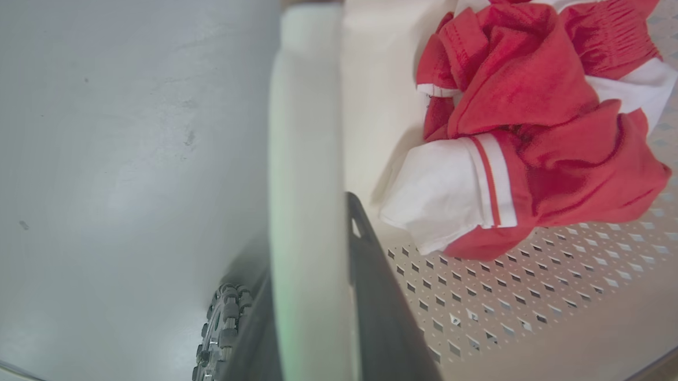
I'd like the distance from the camera to the point at column 76, row 128. Report lengths in millimeters. A rough figure will do. Reply in plain English. The camera is 294 mm from the point at column 76, row 128.
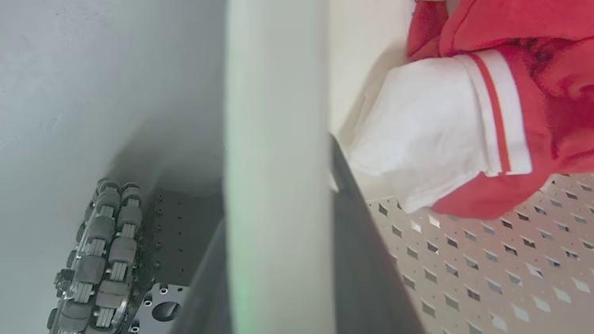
I'd like the distance from the camera to the point at column 4, row 69. Report lengths in millimeters. A rough figure will do. Reply in plain English. The camera is 351 mm from the point at column 4, row 69.
